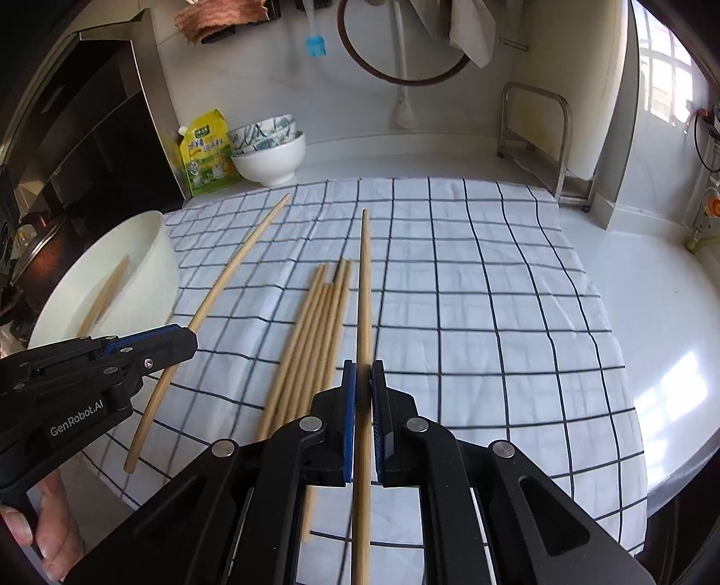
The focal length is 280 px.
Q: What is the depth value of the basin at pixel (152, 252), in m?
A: 0.206 m
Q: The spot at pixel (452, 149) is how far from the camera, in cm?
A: 45.5 cm
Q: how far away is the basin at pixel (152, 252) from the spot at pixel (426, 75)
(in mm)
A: 496 mm
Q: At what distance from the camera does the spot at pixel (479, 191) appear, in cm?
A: 30.7 cm
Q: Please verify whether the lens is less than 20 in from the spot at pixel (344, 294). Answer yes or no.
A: yes
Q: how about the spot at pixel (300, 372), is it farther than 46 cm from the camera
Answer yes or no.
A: no
